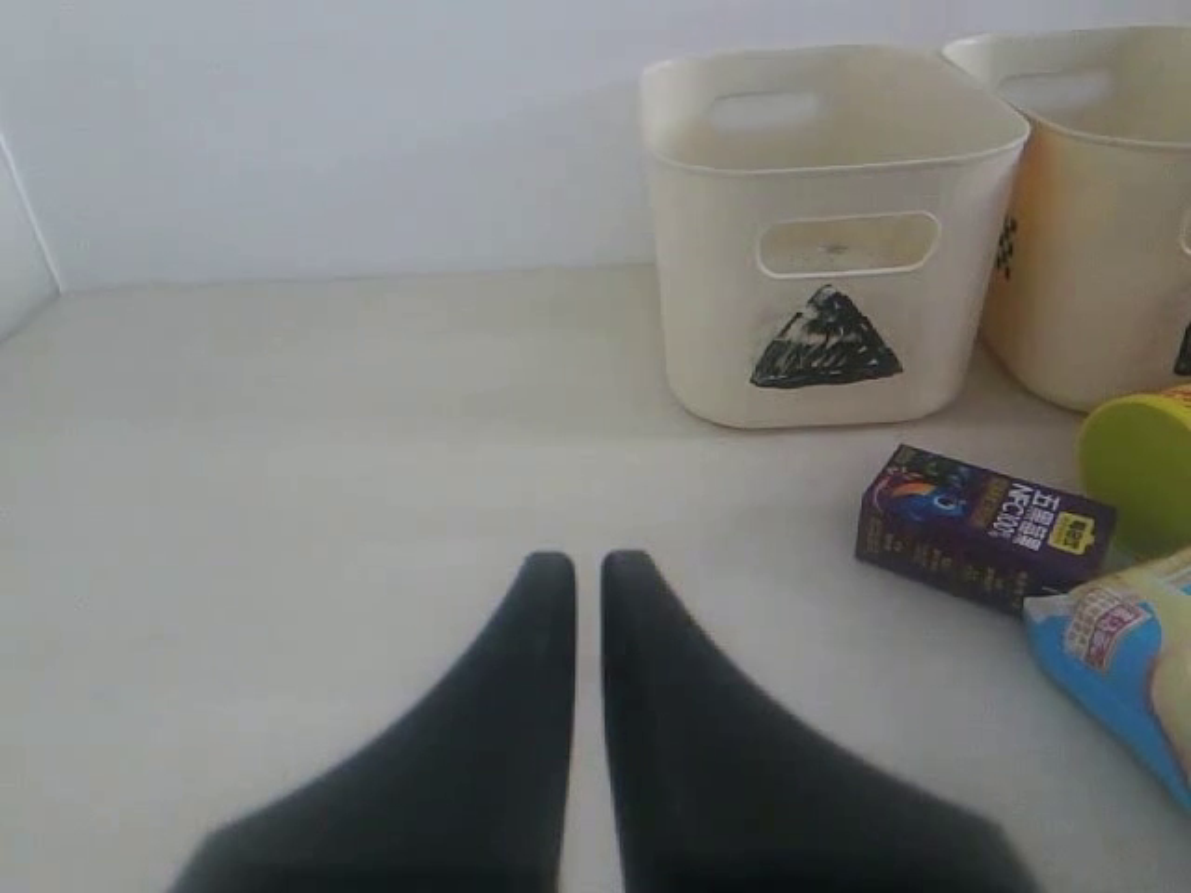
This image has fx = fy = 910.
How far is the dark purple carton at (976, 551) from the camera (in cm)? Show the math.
Real span: about 5.4 cm
Edges: (964, 596), (999, 475)
Span in the image = sqrt((999 - 964)^2 + (596 - 475)^2) = 126 px
Distance = focal length * real span / span in the image = 910 * 5.4 / 126 = 39.0 cm
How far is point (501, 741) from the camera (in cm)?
7.1
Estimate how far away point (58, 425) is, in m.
0.55
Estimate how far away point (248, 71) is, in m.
0.64
